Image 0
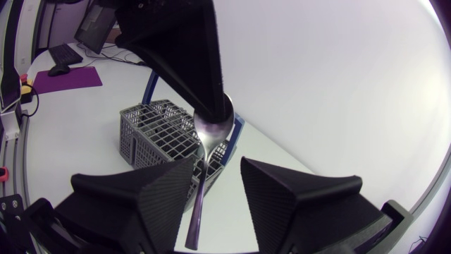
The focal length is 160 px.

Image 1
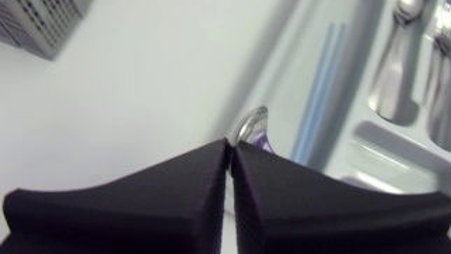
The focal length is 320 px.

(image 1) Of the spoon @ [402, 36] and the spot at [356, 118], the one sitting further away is the spoon @ [402, 36].
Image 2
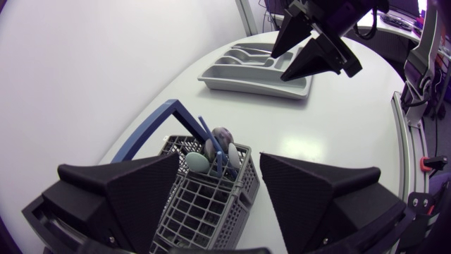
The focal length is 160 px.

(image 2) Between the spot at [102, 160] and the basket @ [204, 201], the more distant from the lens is the spot at [102, 160].
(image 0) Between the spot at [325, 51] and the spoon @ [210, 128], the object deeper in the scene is the spot at [325, 51].
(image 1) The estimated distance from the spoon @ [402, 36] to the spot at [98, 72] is 0.349 m.
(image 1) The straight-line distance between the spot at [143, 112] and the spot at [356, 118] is 0.197 m.
